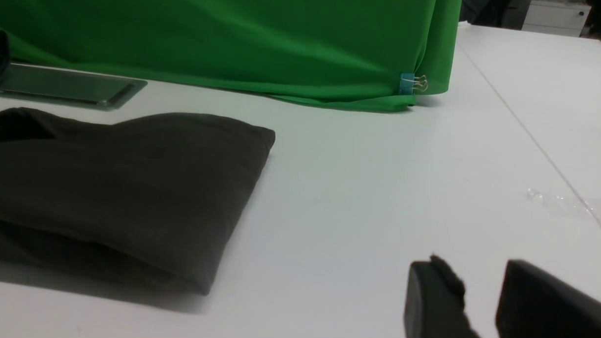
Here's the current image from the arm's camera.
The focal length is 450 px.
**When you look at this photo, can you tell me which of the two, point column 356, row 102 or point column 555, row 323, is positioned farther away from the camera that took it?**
point column 356, row 102

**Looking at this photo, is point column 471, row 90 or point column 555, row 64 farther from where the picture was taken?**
point column 555, row 64

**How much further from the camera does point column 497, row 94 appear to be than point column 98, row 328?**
0.51 m

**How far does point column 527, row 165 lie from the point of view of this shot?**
0.57 m

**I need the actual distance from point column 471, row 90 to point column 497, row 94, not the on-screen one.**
0.05 m

